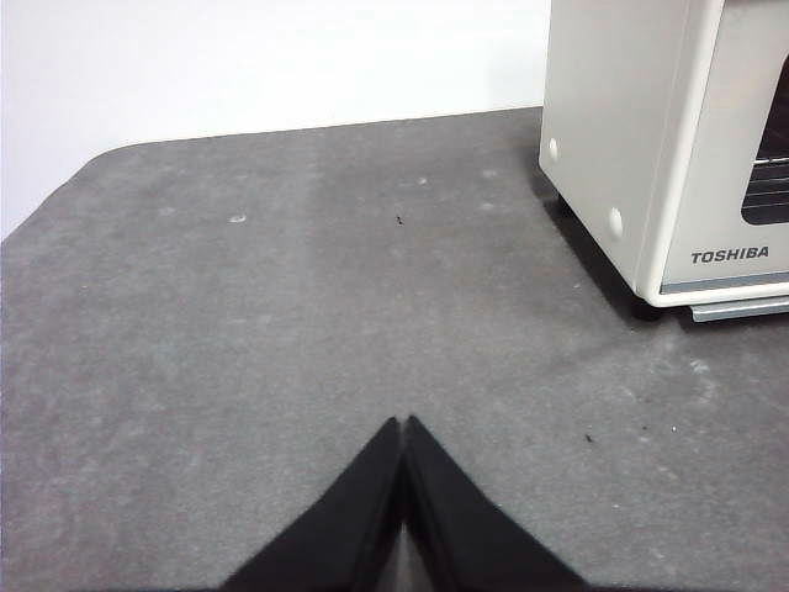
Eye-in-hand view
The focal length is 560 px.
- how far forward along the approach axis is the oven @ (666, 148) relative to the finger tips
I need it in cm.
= 16.9
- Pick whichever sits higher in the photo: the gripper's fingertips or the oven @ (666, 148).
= the oven @ (666, 148)
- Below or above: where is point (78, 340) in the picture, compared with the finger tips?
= above
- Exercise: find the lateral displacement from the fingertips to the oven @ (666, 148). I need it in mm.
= right by 123
